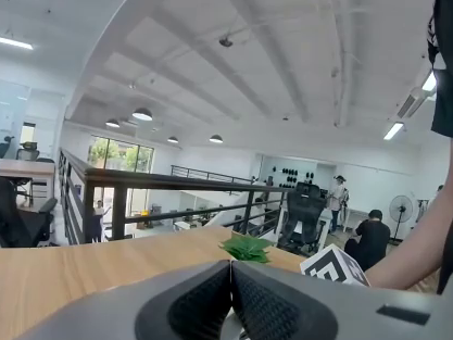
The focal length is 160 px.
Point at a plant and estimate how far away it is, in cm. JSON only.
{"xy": [244, 248], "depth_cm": 49.9}
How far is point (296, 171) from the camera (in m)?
6.130
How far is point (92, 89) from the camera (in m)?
4.621
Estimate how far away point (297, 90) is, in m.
4.149
